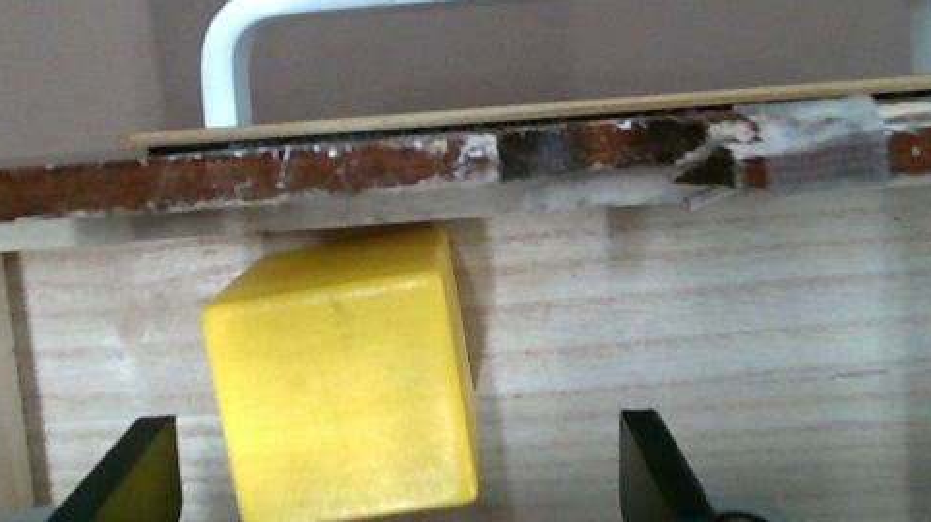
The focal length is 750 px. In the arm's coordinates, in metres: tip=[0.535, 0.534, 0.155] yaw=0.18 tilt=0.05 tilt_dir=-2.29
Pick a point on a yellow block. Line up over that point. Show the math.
Yellow block: at (335, 343)
Spot straight below the gripper: (400, 426)
Gap right in the picture ≈ -0.011 m
Gap up in the picture ≈ 0.025 m
Picture right, in the arm's axes = (cos(yaw), sin(yaw)) = (cos(0.18), sin(0.18)) = (0.984, 0.179)
Picture up, in the arm's axes = (-sin(yaw), cos(yaw)) = (-0.179, 0.984)
Move = gap right × picture right + gap up × picture up = -0.011 × (0.984, 0.179) + 0.025 × (-0.179, 0.984) = (-0.015, 0.023) m
Target = tip + move = (0.535, 0.534) + (-0.015, 0.023) = (0.520, 0.557) m
Distance to move = √((-0.015)² + 0.023²) = 0.027 m
Already lined up (within 0.02 m)? 0.027 ≥ 0.02, so no
